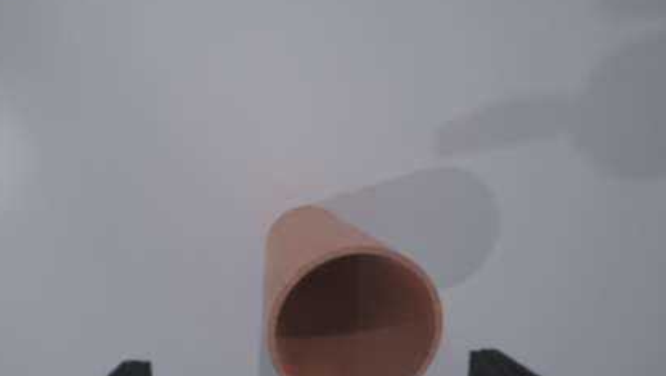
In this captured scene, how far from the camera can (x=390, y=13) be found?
0.991 feet

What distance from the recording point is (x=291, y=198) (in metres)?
0.309

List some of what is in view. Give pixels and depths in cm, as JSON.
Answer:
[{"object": "cup", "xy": [345, 312], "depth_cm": 27.9}]

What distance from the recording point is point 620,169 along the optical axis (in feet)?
1.160

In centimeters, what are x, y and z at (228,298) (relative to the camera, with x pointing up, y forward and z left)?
(-6.7, 31.3, 6.4)

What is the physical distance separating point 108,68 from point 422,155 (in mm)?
185

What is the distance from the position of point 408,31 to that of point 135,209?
0.604ft

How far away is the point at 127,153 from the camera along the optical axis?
0.283m

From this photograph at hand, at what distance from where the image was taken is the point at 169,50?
279 mm

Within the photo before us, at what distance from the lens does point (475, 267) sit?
345 mm

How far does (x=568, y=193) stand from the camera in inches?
13.75

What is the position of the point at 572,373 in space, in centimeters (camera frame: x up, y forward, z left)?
(-12.9, 37.8, -16.4)

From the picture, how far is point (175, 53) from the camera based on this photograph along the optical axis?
11.01 inches
